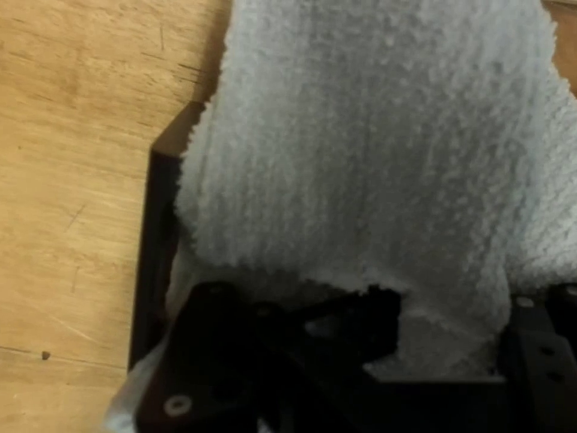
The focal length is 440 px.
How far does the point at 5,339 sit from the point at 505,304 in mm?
273

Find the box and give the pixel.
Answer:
(151, 252)

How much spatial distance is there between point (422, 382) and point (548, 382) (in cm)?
2.4

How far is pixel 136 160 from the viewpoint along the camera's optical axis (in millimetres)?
238

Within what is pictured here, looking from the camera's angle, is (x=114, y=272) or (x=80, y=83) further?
(x=114, y=272)

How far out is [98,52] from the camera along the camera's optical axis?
0.218 metres

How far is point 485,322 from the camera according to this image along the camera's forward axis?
117 millimetres

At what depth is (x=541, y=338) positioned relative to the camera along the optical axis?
100 millimetres

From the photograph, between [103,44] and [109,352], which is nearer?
[103,44]

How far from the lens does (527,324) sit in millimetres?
115

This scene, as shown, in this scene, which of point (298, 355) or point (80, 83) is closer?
point (298, 355)

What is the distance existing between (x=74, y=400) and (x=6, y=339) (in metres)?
0.057

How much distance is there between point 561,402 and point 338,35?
10.8cm

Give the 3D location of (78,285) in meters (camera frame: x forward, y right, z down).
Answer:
(0.259, -0.120, 0.040)

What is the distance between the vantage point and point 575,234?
124 millimetres

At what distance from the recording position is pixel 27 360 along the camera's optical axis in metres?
0.272

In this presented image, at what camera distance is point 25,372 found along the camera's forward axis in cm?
27.4

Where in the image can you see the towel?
[371,132]

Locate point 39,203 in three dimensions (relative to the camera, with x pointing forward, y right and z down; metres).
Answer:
(0.240, -0.132, -0.007)
